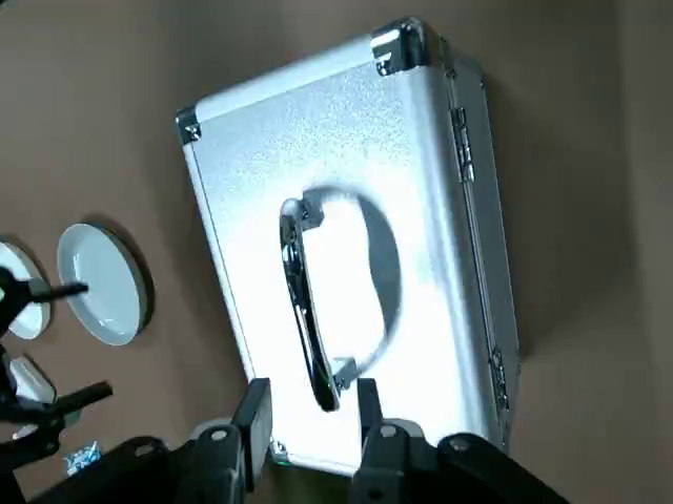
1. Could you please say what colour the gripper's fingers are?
The gripper's fingers are black.
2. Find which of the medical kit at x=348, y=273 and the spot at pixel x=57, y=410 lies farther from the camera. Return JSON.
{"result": "spot at pixel x=57, y=410"}
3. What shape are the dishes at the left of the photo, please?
The dishes are round.
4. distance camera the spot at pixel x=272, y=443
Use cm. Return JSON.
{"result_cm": 27.8}
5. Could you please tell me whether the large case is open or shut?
It is shut.
